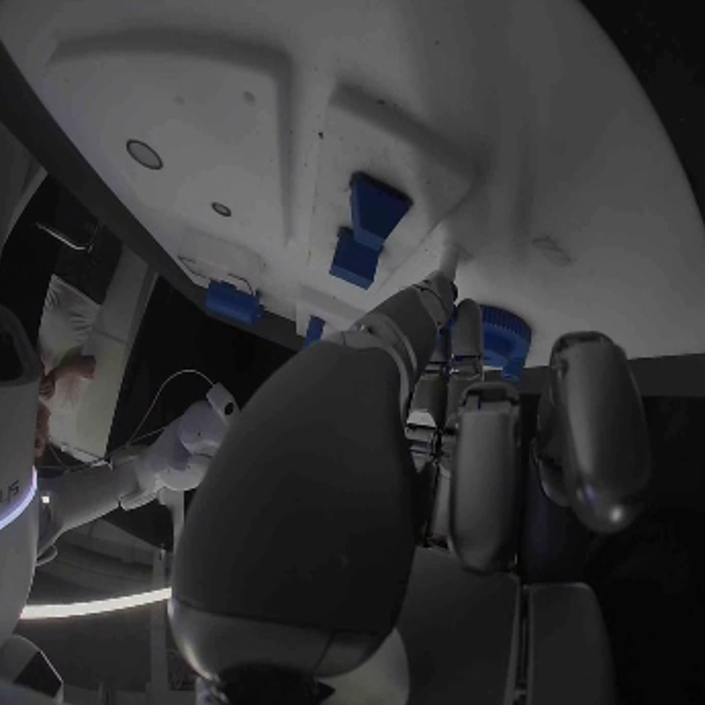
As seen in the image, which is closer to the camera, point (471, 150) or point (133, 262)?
point (471, 150)

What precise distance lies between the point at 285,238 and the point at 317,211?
4.7 centimetres

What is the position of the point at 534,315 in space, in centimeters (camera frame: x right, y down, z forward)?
(10.2, -1.8, 13.5)

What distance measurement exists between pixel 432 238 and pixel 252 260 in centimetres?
14.3

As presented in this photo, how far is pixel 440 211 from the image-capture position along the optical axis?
0.092m

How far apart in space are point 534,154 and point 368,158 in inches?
2.00

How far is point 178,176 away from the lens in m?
0.120

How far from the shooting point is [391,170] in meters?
0.083

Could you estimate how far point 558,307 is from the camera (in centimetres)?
11.7

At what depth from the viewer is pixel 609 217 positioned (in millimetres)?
63

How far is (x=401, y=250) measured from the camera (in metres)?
0.125

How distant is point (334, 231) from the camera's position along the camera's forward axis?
12.9 cm

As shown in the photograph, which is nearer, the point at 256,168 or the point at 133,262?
the point at 256,168

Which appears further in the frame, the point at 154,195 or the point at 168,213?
the point at 168,213

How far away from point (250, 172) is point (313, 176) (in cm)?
2.7

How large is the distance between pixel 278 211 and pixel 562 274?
13.4 cm

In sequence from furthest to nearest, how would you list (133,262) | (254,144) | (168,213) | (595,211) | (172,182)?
(133,262) → (168,213) → (172,182) → (254,144) → (595,211)

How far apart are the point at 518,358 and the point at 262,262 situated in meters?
0.202

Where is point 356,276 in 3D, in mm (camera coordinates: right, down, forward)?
(2, -28, 126)

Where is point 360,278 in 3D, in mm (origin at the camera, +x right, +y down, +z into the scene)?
(4, -27, 126)

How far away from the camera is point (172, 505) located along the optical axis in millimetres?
1248

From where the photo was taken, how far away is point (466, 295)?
0.493 feet

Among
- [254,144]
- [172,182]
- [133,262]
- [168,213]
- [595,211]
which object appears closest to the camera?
[595,211]
